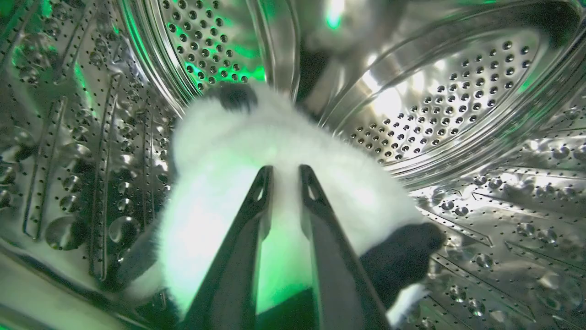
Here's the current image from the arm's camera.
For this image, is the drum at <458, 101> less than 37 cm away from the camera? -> Yep.
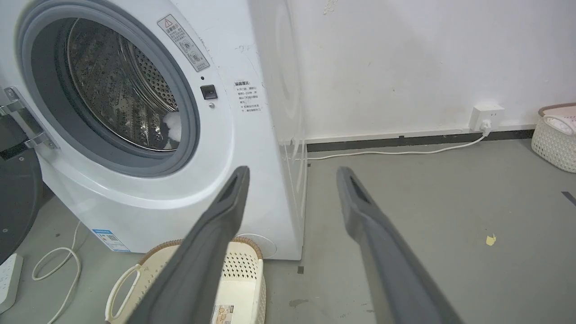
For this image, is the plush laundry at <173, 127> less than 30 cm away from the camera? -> Nope.
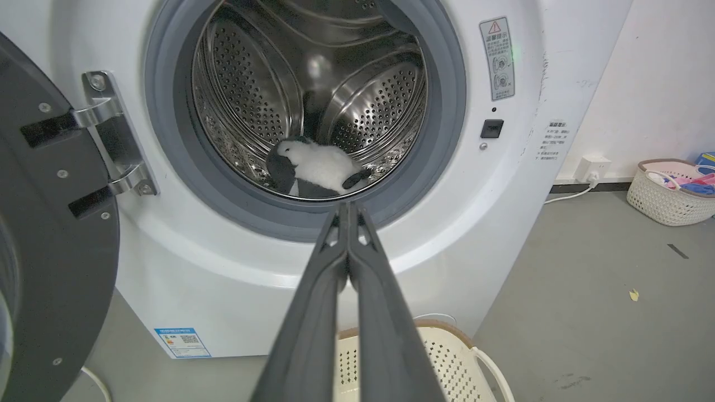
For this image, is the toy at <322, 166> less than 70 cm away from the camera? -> Yep.
